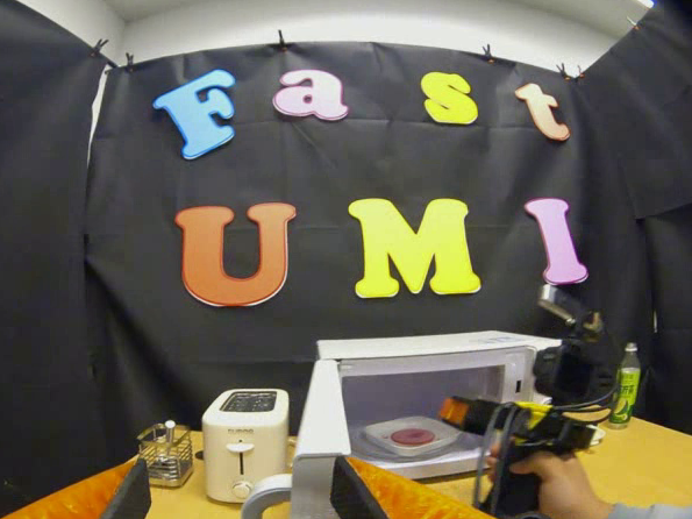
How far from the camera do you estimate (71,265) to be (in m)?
0.718

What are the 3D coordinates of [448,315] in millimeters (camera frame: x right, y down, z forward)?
(265, 152, 912)

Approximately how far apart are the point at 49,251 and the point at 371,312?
796 mm

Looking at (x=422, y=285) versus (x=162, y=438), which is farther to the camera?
(x=422, y=285)

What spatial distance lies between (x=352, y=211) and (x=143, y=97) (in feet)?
2.507

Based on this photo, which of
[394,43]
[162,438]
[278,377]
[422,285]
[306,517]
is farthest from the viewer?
[394,43]

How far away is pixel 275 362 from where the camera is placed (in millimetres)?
828

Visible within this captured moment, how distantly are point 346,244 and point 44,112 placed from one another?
895 millimetres

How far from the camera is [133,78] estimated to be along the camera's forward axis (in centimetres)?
95.5

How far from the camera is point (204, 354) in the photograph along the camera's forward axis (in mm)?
804

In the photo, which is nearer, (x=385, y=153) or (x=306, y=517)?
(x=306, y=517)

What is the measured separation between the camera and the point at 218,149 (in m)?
0.948

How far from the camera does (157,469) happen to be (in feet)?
1.342

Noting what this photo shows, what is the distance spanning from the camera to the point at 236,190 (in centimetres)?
93.0

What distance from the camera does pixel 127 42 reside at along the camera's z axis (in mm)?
1057

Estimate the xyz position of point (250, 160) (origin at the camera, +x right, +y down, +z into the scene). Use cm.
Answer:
(-24.4, -31.2, 95.6)

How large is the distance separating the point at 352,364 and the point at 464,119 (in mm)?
990
